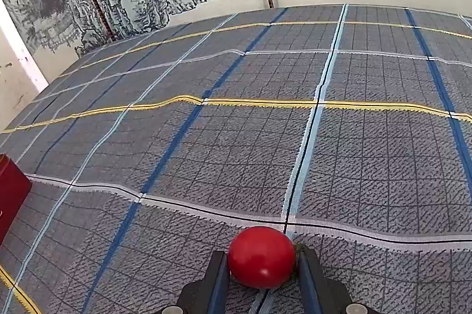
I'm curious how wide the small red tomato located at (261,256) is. About 0.028 m
